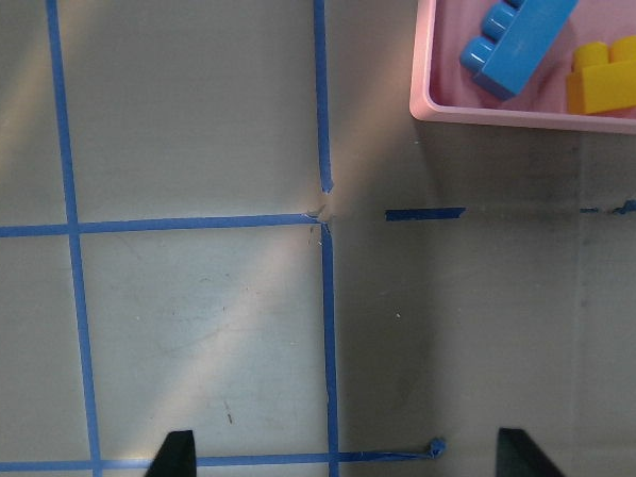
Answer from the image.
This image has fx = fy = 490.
If the end effector travels 70 centimetres straight along where it's pointed, does it stop short of the blue block at 521,29?

No

Should the hand be moved left or right to match up with the blue block at 521,29?

Right, no doubt.

up/down in my cam frame to face the blue block at 521,29

The answer is up.

